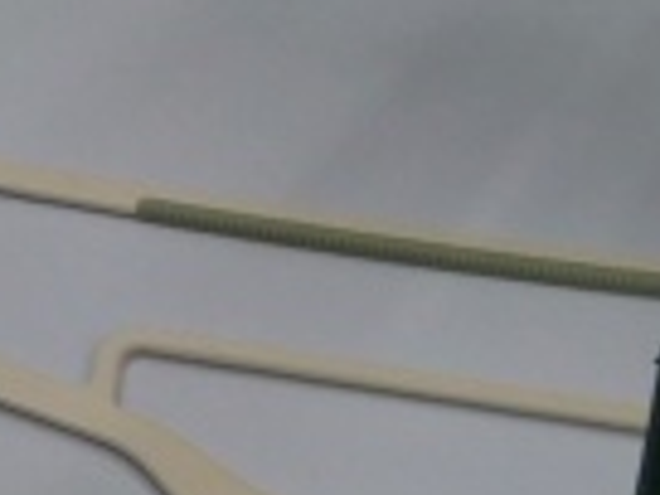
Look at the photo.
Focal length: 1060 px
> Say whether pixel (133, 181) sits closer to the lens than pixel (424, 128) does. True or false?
true
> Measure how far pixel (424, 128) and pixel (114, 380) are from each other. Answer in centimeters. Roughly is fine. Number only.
15
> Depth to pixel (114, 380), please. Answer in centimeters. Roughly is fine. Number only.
24
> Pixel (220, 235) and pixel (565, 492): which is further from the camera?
pixel (220, 235)
